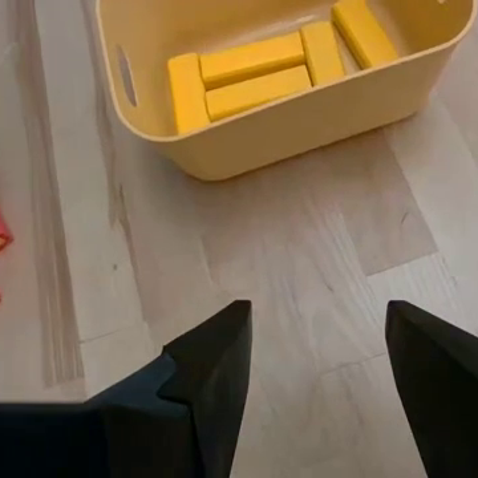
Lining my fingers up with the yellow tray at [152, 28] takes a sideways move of 4 inches to the left.
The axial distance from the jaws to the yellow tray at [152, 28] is 9 inches.
